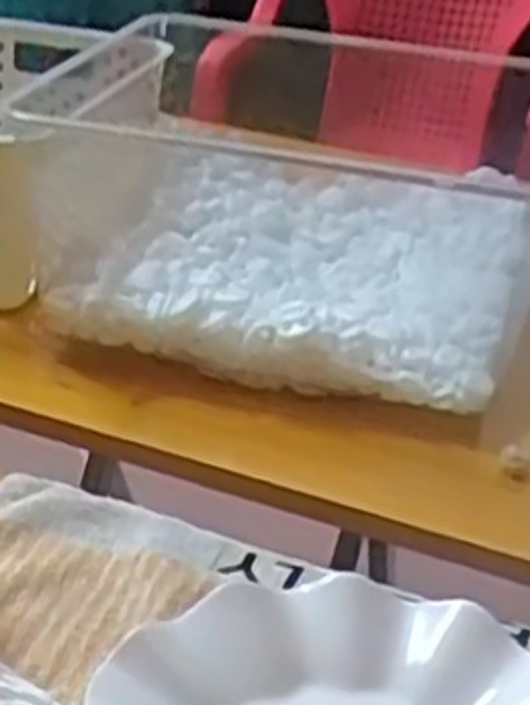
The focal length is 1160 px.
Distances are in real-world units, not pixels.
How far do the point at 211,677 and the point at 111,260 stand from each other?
31.8 centimetres

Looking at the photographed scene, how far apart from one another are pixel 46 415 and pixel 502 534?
0.245 metres

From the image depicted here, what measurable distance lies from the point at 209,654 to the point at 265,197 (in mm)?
436

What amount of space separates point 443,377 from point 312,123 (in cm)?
109.9

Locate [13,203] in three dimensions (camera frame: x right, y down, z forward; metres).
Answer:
(-0.145, -0.086, 0.673)

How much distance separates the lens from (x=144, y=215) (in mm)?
747

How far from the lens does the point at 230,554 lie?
507 mm

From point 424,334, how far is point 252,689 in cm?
29.0

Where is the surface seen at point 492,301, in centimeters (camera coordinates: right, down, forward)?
(13.0, -2.8, 69.3)

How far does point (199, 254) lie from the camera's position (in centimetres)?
72.0

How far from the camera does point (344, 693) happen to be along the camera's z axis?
43.4 cm

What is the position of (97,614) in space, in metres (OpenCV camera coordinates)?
(-0.068, 0.106, 0.457)

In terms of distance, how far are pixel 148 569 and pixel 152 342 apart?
19.9 cm

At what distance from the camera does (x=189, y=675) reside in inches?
16.44

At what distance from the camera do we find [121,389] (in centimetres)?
64.0

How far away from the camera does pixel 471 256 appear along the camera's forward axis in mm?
741

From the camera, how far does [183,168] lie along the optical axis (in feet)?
2.579

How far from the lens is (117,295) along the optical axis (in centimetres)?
64.8
